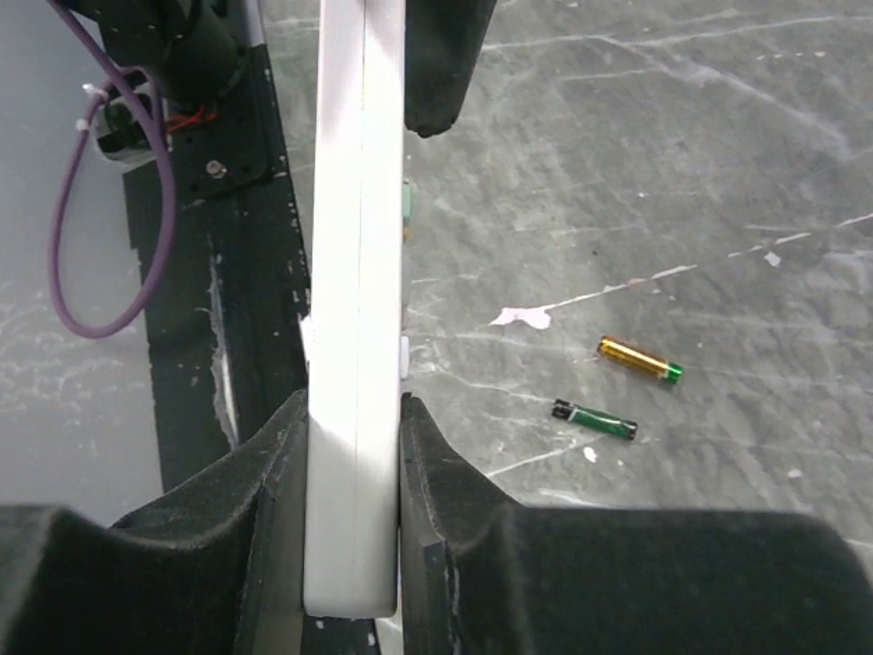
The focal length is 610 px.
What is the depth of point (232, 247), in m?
0.410
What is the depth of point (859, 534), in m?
0.278
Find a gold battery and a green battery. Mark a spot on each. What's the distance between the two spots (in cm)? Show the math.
Gold battery: at (615, 349), depth ~ 32.1 cm
Green battery: at (569, 411), depth ~ 31.9 cm
Gap in the image plane ~ 4.2 cm
Depth gap = 32.1 - 31.9 = 0.2 cm
Total distance = sqrt(gap in the image plane**2 + depth gap**2) = sqrt(4.2**2 + 0.2**2) = 4.2 cm
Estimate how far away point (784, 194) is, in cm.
32.6
